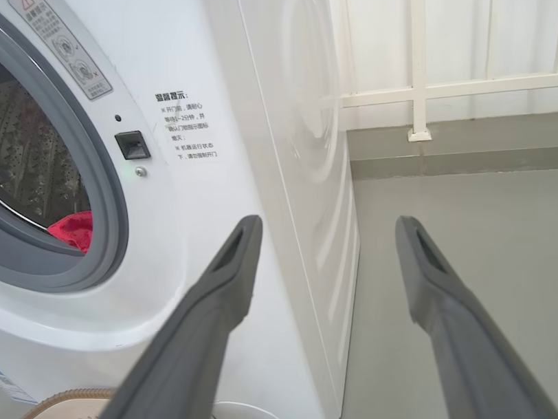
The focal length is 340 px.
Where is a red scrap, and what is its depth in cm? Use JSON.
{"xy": [74, 229], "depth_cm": 38.7}
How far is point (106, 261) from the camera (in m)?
0.339
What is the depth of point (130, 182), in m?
0.283
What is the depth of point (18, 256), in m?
0.412
